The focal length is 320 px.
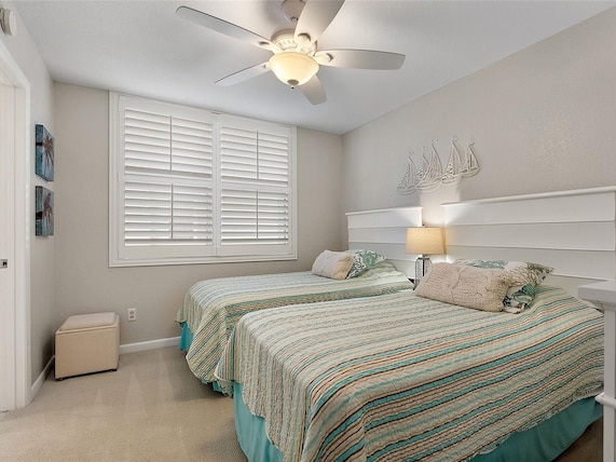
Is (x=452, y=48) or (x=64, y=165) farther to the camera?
(x=64, y=165)

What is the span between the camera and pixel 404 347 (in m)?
1.33

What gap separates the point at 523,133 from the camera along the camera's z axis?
2.43m

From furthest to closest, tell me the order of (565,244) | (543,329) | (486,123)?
(486,123), (565,244), (543,329)

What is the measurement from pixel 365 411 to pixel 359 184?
11.4 feet

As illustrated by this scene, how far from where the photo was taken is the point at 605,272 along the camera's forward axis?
1.91 metres

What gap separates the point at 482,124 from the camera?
2710 millimetres

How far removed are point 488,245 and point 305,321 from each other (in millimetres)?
1736

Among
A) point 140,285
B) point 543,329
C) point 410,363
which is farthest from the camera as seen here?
point 140,285

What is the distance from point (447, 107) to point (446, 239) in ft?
4.08

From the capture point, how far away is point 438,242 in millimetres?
2851

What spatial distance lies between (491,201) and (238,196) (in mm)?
2633

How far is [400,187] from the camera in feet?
11.6

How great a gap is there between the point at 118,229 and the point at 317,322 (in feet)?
8.35

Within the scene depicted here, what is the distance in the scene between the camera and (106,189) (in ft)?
10.5

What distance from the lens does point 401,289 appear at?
307 centimetres

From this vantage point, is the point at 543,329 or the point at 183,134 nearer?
the point at 543,329

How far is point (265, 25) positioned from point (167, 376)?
9.25 feet

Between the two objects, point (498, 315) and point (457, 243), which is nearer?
point (498, 315)

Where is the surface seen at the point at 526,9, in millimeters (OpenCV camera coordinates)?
(1373, -1389, 1987)

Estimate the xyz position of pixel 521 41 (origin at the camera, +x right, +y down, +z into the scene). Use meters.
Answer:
(1.56, -1.38, 2.32)

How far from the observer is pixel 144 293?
3.33 meters

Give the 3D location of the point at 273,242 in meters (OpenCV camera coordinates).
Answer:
(-0.44, 0.14, 4.05)
